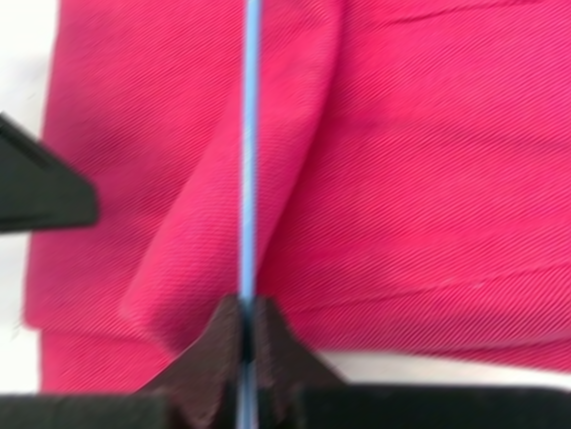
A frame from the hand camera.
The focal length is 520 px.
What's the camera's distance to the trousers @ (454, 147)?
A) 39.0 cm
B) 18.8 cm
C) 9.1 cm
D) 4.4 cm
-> B) 18.8 cm
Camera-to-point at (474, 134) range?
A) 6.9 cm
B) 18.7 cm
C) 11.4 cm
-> B) 18.7 cm
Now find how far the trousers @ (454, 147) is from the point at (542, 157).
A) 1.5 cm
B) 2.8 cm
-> B) 2.8 cm
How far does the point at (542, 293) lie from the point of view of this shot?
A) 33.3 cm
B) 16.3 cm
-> B) 16.3 cm
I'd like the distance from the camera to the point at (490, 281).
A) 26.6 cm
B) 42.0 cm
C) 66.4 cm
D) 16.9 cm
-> D) 16.9 cm
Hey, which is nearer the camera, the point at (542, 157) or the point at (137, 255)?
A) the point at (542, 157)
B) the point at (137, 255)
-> A) the point at (542, 157)
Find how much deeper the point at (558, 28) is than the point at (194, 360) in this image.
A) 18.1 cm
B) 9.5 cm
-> B) 9.5 cm
